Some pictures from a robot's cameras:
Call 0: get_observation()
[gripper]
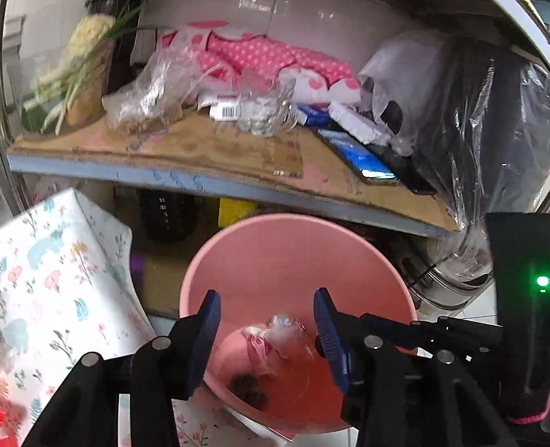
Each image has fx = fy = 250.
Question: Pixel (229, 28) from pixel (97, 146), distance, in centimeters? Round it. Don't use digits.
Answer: thirty-eight centimetres

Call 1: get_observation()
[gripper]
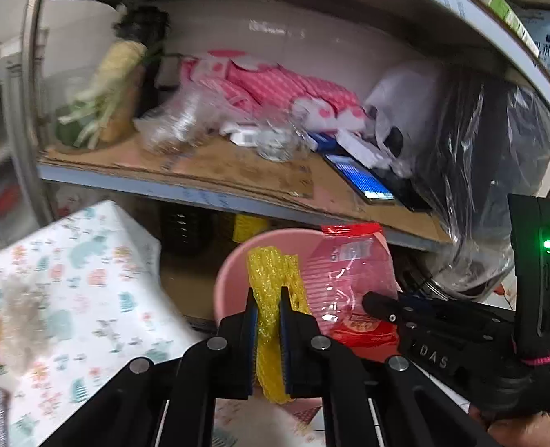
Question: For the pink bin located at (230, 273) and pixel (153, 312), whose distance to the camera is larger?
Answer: the pink bin located at (230, 273)

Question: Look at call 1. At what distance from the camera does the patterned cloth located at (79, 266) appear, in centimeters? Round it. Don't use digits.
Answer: twenty-two centimetres

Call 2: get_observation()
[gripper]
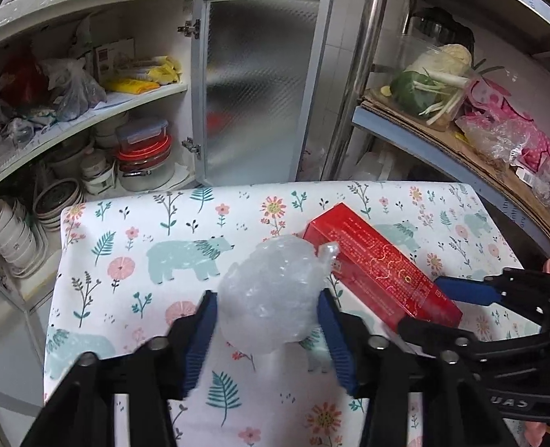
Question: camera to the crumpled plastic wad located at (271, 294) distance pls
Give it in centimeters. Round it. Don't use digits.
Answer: twelve centimetres

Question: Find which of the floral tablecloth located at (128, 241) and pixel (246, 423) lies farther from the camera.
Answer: the floral tablecloth located at (128, 241)

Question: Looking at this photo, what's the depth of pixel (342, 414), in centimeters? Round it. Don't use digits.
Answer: eleven centimetres

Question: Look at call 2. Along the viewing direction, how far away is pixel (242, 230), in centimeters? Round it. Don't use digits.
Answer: twenty centimetres

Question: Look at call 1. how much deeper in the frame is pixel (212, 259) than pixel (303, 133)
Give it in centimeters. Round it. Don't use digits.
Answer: thirty-seven centimetres

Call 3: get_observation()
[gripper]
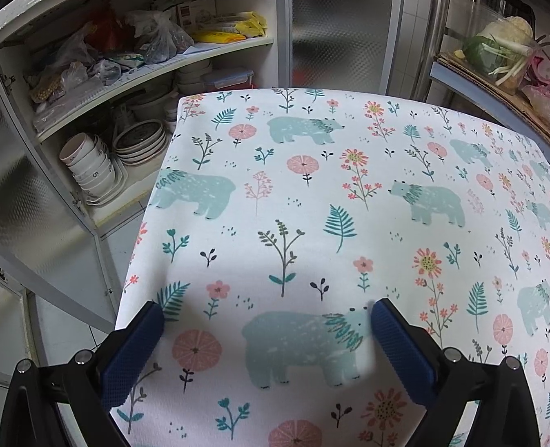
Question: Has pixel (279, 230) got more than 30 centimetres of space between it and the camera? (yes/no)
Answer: no

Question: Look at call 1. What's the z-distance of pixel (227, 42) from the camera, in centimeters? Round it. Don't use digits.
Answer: fifty-two centimetres

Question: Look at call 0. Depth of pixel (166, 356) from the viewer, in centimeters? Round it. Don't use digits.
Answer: seven centimetres

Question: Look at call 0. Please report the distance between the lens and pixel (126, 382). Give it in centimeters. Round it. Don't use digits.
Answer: six centimetres

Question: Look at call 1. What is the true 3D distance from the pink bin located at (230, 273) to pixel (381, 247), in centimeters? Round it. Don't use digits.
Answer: fifteen centimetres

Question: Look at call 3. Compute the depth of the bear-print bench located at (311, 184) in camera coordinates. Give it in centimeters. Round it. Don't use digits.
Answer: sixteen centimetres

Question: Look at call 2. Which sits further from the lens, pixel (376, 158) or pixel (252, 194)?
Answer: pixel (376, 158)

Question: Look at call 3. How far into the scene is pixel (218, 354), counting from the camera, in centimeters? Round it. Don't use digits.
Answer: ten centimetres

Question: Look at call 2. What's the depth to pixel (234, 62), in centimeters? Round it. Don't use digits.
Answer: fifty-four centimetres

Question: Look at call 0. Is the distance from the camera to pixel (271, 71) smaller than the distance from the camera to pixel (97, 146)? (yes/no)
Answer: no

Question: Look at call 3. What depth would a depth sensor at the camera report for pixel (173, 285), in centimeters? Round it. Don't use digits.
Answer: twelve centimetres

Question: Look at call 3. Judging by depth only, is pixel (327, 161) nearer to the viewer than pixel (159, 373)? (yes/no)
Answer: no

